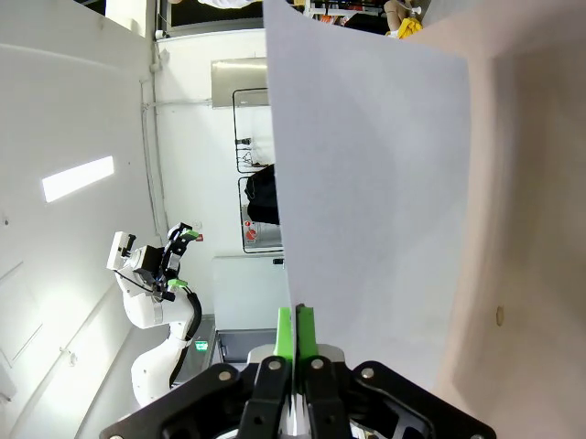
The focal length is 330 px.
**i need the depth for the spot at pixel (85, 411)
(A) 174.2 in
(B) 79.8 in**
(B)

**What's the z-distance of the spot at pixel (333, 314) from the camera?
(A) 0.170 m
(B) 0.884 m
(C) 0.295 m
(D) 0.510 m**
(A)

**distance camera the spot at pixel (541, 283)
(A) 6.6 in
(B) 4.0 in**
(A)

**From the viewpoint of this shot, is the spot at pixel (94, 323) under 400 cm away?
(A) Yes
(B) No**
(A)

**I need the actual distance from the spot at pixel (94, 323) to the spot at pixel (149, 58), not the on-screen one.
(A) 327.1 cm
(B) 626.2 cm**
(A)

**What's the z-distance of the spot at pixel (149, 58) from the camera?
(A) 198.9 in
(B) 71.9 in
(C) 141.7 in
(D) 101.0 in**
(C)

